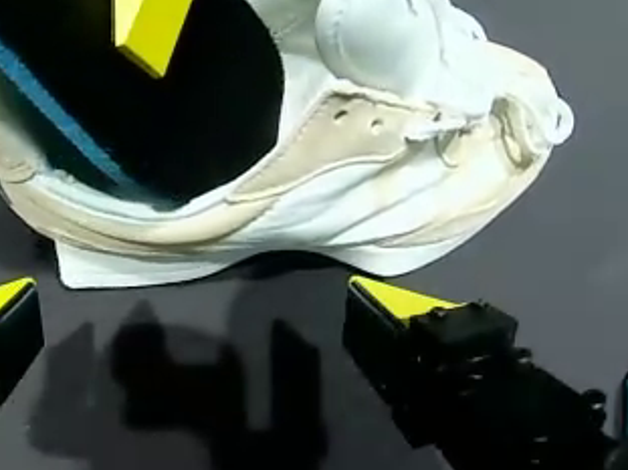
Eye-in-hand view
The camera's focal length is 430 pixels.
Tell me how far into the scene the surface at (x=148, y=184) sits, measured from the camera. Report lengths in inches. 4.5 inches from the camera.
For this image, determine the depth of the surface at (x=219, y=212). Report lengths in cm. Depth: 12.5 centimeters.
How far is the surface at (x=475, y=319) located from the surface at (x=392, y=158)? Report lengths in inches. It's about 2.5 inches.
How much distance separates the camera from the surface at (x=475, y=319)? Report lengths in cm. Estimated at 9.6 centimeters.
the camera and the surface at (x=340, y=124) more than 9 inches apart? nope
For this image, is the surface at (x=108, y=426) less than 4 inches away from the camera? nope
